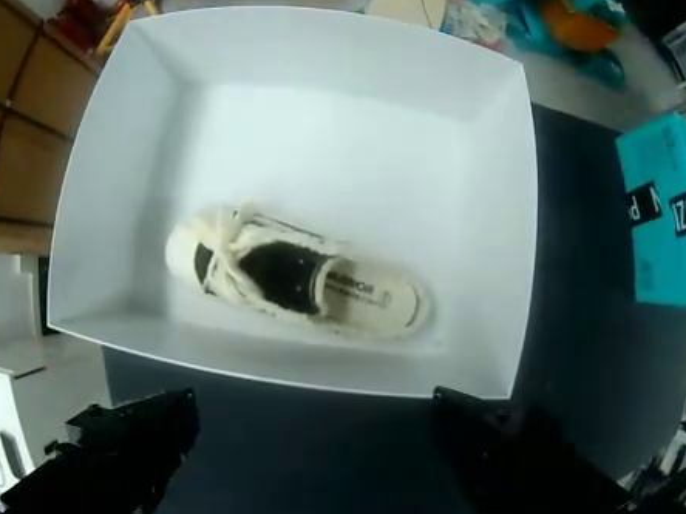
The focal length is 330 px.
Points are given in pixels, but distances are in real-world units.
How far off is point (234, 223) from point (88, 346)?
130.8cm

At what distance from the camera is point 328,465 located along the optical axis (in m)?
0.33

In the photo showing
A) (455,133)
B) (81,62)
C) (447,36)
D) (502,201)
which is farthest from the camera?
(81,62)

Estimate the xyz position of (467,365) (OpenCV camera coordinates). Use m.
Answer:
(0.122, 0.102, 0.288)

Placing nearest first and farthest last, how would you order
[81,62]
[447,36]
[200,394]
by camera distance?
[447,36], [200,394], [81,62]

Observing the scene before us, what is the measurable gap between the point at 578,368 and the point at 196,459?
21.17 inches

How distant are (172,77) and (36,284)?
1.23 meters

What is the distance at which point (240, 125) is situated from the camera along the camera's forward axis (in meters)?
0.34

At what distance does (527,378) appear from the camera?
0.36 metres

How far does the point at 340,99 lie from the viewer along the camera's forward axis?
35.4cm

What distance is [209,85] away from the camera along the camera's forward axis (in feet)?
1.12

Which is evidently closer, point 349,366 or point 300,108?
point 349,366

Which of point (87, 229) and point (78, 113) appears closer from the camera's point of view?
point (87, 229)

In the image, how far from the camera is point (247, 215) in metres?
0.29

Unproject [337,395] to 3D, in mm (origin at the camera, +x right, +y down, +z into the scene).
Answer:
(-4, 152, 336)

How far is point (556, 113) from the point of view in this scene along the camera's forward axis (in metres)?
0.39

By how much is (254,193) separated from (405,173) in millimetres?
168

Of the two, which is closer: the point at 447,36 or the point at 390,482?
the point at 447,36

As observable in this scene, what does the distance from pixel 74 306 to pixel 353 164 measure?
0.32m

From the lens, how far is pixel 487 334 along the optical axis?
0.26 m

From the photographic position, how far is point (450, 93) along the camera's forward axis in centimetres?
31.5

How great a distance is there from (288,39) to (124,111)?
177 mm

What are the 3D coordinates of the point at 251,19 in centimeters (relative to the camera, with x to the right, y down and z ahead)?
(-7.7, -22.0, 23.1)
